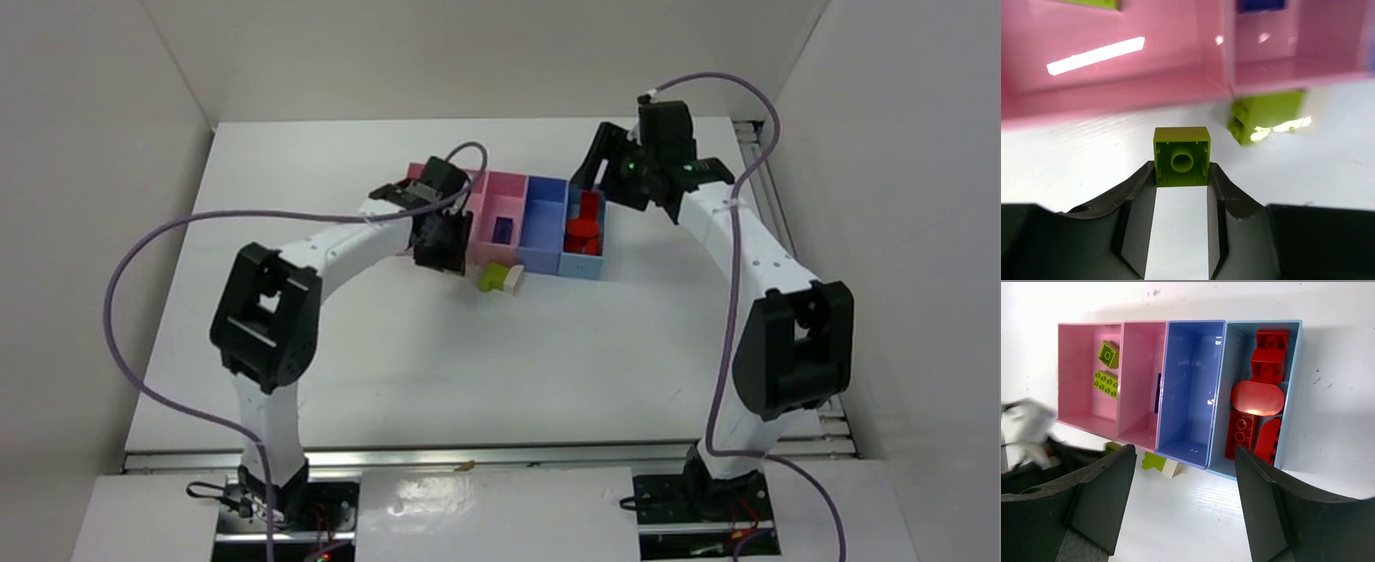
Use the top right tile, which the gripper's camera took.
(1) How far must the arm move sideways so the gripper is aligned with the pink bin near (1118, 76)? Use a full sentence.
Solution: For the fingers to line up with the pink bin near (1118, 76), the hand should shift 4.6 cm to the left.
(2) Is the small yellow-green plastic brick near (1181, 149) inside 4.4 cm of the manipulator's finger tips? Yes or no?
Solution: Yes
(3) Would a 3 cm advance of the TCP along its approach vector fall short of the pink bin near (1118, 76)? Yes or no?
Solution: Yes
